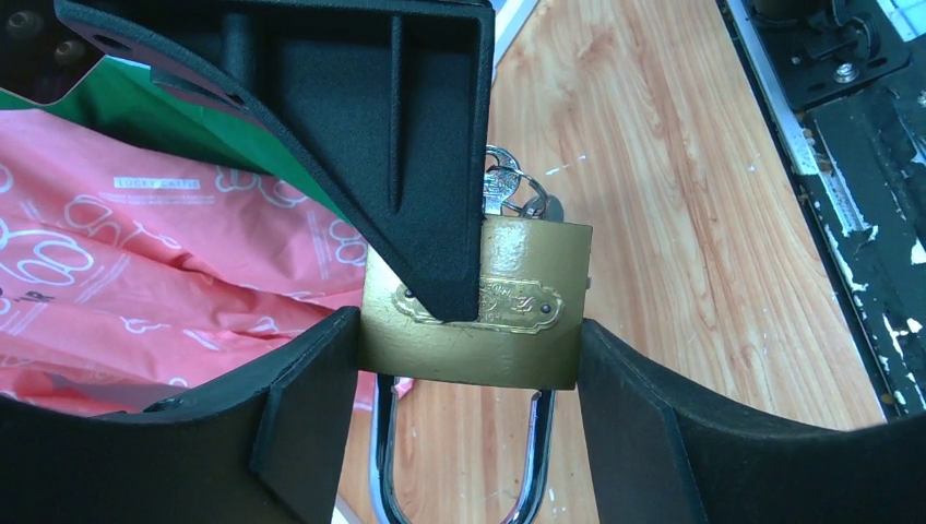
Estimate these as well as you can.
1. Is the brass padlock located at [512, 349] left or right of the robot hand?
It's right for the brass padlock located at [512, 349].
